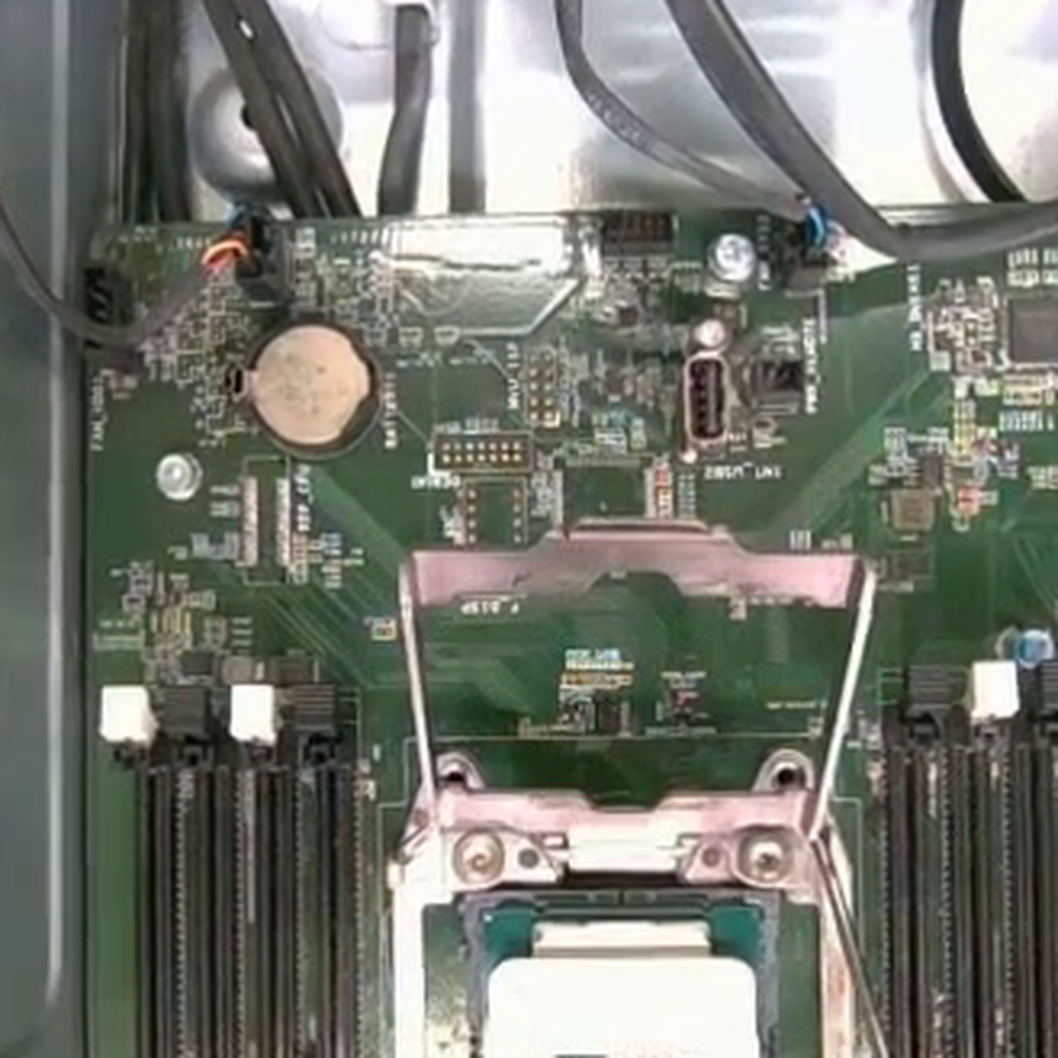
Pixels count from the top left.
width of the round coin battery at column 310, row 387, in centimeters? 2.3 centimeters
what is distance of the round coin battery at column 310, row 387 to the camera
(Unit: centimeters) 21.1 centimeters
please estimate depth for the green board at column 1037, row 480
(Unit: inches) 8.4 inches
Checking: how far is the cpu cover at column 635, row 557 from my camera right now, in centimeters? 21.2 centimeters
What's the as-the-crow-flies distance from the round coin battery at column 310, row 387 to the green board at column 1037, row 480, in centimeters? 12.2 centimeters
